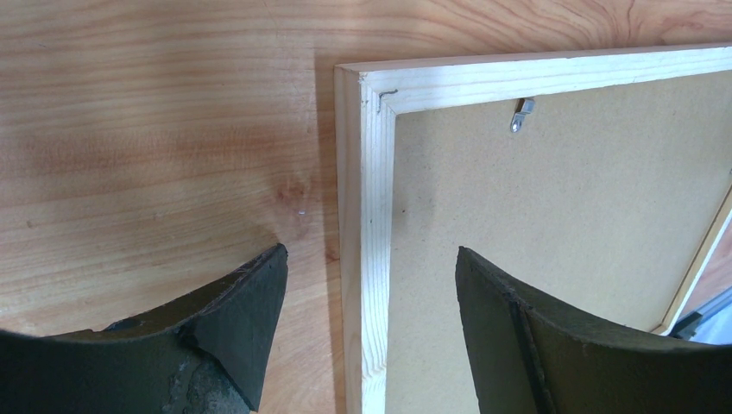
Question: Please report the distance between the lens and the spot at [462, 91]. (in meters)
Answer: Roughly 0.14m

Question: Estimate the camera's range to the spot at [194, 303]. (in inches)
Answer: Roughly 3in

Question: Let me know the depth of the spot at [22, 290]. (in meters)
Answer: Roughly 0.11m

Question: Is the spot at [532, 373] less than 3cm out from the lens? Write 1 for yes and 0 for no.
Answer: 0

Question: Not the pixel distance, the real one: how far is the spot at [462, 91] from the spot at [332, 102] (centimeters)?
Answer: Roughly 5cm

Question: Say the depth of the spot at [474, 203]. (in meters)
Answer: Roughly 0.19m

